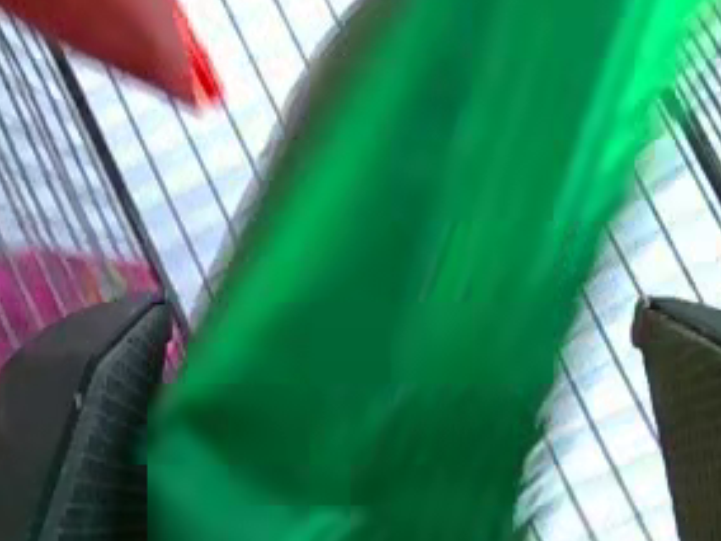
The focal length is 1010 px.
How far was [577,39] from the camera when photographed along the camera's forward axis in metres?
0.084

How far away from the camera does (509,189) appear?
0.270ft

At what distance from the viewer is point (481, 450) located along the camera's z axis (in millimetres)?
81

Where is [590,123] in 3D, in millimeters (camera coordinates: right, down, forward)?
(19, -12, 84)

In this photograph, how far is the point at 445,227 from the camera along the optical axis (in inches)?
3.21

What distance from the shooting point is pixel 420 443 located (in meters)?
0.079

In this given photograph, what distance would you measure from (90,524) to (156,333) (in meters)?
0.028

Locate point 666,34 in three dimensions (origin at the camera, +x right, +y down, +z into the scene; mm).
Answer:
(26, -20, 85)

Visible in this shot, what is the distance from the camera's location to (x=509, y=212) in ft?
0.270

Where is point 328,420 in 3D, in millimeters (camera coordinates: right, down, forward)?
(-2, 12, 78)

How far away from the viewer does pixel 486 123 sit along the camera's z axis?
0.083 meters

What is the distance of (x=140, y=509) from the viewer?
0.272ft

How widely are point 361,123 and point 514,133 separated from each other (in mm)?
13

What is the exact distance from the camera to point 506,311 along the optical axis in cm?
8.2
